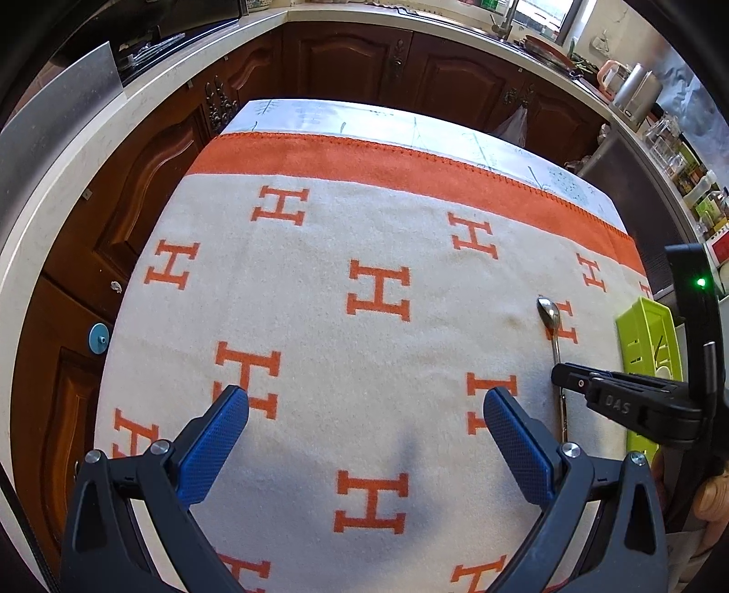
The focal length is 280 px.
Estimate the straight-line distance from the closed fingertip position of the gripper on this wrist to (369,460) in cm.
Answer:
6.5

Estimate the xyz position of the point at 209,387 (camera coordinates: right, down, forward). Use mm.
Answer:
(-101, 52, 161)

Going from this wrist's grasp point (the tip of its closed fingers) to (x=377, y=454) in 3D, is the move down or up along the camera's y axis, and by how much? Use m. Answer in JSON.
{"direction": "down", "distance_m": 0.056}

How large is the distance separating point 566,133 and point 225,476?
1172 millimetres

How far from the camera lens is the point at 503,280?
0.220 meters

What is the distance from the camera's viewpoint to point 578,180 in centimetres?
34.0

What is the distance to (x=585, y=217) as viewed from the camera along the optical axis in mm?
286

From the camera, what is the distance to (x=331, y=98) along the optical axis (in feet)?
2.260

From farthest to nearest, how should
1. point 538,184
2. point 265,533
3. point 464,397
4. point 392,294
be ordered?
point 538,184 > point 392,294 > point 464,397 > point 265,533

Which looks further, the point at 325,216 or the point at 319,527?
the point at 325,216

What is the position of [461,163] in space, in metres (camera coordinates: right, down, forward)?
(0.114, -0.167, 0.279)

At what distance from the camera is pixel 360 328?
18.9cm

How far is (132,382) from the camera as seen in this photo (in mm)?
151

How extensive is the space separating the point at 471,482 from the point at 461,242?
191 millimetres

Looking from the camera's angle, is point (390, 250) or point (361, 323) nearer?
point (361, 323)

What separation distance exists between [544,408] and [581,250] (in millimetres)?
207

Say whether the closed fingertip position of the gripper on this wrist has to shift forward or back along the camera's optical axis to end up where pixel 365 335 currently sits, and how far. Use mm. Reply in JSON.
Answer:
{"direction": "forward", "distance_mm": 57}

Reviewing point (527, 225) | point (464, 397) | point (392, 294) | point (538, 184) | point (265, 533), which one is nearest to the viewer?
point (265, 533)

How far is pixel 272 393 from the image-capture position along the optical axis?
16.5 centimetres

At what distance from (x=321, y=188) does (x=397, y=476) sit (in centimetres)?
23.7

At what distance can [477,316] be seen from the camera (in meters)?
0.204

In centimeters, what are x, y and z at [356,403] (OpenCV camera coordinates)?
(-0.4, 5.9, 17.0)

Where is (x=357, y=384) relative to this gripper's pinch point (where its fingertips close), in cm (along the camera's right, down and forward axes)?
(-0.3, 1.3, 4.4)

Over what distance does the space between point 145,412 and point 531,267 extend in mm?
346

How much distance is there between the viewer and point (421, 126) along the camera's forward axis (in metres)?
0.310

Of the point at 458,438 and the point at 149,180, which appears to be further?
the point at 149,180

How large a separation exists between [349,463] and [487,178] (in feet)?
1.027
